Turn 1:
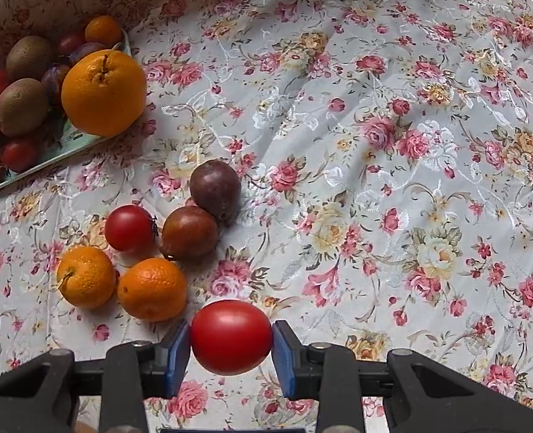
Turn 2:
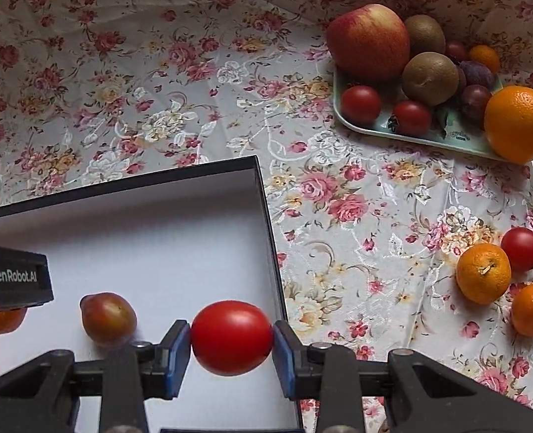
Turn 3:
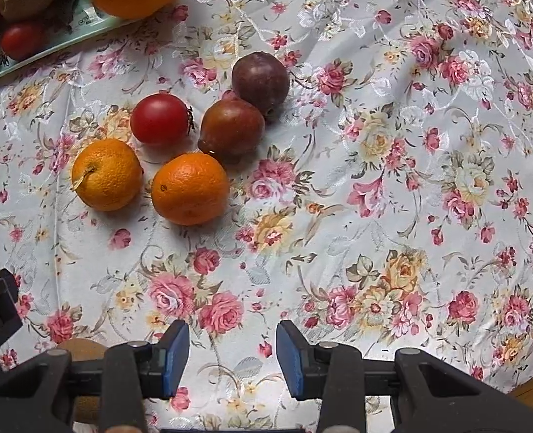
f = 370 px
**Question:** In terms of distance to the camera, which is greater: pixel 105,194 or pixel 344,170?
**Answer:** It's pixel 344,170.

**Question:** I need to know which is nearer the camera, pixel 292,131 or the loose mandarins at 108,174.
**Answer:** It's the loose mandarins at 108,174.

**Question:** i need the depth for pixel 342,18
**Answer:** Looks like 24.1 cm.

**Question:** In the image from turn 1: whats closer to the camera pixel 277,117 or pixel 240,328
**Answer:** Pixel 240,328 is closest.

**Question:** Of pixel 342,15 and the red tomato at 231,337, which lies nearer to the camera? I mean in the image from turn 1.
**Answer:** Closer: the red tomato at 231,337

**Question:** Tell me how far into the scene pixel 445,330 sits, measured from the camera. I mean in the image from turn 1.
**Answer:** 22.0 cm or so.

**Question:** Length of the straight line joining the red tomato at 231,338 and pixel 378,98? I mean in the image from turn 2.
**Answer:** Best guess: 24.2 cm.

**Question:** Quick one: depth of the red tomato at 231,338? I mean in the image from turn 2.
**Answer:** Maybe 11.7 cm.

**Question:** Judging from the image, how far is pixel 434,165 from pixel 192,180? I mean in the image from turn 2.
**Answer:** They're about 19.4 cm apart.

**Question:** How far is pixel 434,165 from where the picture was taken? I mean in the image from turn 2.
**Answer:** 28.5 cm from the camera.

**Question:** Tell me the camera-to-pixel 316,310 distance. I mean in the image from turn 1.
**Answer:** I'd estimate 22.9 cm.

